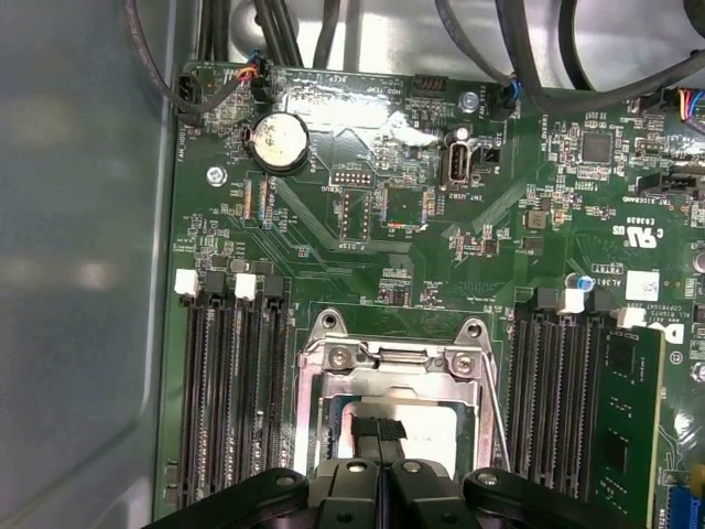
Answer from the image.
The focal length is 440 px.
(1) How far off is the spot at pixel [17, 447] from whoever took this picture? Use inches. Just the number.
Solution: 3.8
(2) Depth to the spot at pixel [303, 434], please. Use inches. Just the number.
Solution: 6.6
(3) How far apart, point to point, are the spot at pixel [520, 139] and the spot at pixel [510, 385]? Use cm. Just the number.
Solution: 9.7
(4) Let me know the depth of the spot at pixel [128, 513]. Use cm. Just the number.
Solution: 15.4
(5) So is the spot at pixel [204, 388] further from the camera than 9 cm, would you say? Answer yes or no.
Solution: yes
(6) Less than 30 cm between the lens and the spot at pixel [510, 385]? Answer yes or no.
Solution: yes
